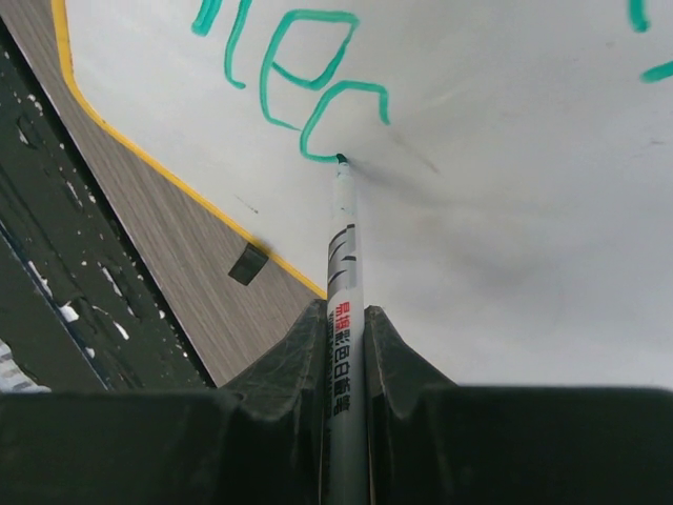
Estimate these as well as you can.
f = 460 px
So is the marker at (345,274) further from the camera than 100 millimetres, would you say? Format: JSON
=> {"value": true}
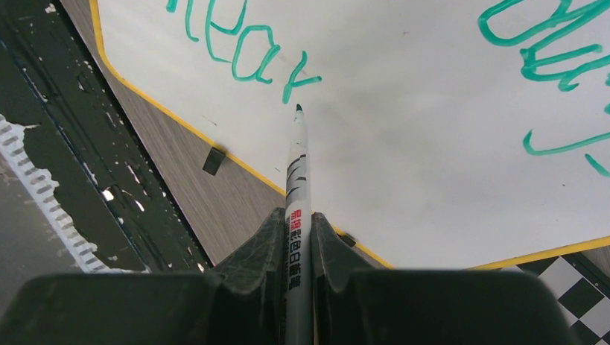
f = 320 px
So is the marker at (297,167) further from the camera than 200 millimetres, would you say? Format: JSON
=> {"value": false}
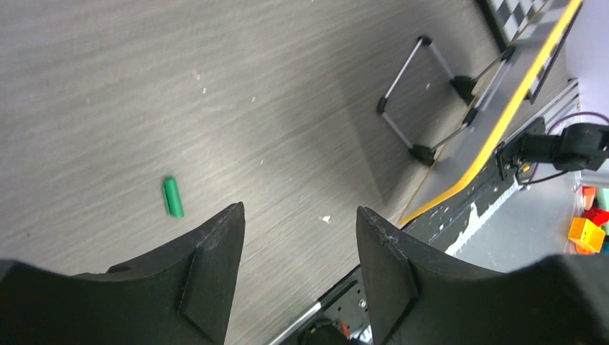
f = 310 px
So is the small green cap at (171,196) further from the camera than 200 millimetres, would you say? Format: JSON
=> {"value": true}
